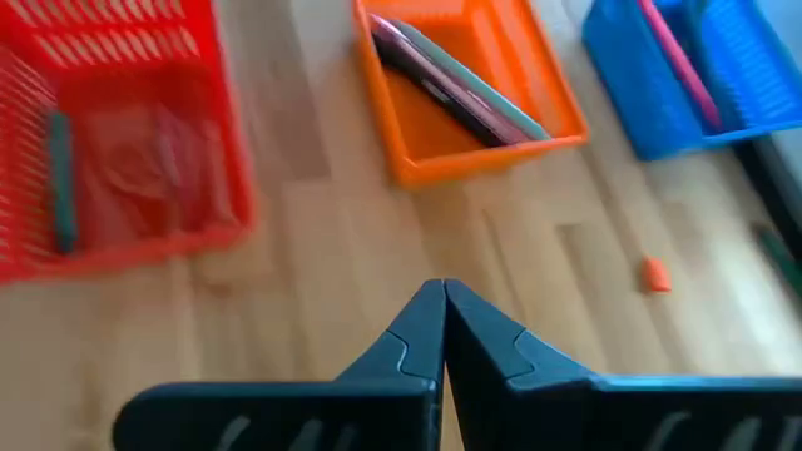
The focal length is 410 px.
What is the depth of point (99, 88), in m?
0.234
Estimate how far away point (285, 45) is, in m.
0.272
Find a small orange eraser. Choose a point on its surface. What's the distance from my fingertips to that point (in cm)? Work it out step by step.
Where the fingertips would meet: at (448, 294), depth ≈ 10.9 cm
Small orange eraser: at (656, 273), depth ≈ 27.1 cm
Ahead = object depth − fingertip depth = 27.1 − 10.9 = 16.2 cm
Right of the fingertips ≈ 15.5 cm
Down from the fingertips ≈ 1.4 cm
Total distance = √(ahead² + right² + down²) = √(16.2² + 15.5² + 1.4²) = 22.5 cm
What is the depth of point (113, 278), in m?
0.206
